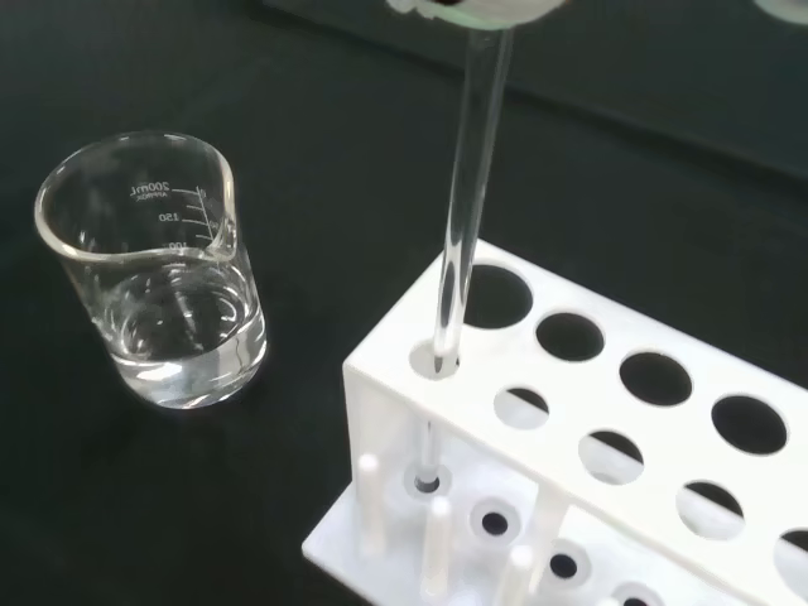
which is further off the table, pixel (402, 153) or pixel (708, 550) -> Pixel (708, 550) is higher.
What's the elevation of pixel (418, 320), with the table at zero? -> It's 0.087 metres up.
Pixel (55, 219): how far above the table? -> Its height is 0.092 metres.
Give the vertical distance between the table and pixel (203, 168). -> It's 0.089 metres up.
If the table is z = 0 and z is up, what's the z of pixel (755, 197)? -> It's 0.000 metres up.
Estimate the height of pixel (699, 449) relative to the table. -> It's 0.085 metres up.
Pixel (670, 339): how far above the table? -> Its height is 0.086 metres.
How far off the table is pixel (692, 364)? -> Its height is 0.086 metres.
